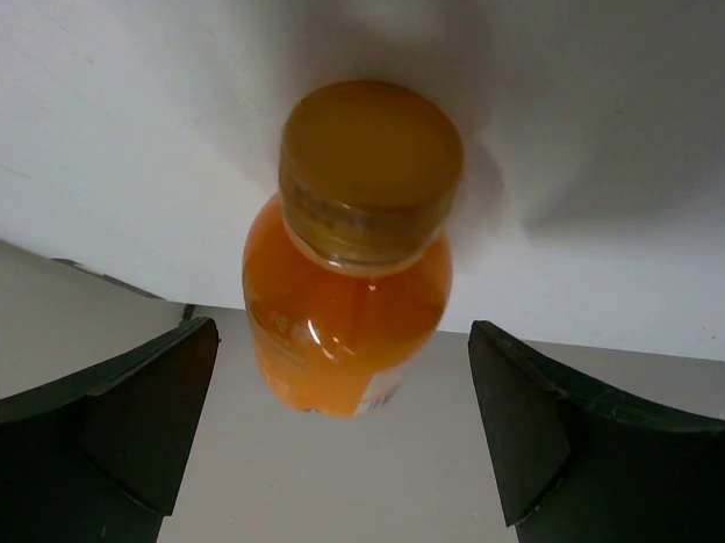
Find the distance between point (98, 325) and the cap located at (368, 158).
About 47.6 cm.

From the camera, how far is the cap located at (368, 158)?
About 9.1 cm.

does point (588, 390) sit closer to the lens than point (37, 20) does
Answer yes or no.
Yes.

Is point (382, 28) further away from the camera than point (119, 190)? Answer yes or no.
No.

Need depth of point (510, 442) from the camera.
About 10.6 cm.

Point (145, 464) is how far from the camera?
About 10.1 cm.

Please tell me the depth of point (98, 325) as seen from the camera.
About 46.9 cm.

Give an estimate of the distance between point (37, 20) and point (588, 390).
About 15.0 cm.

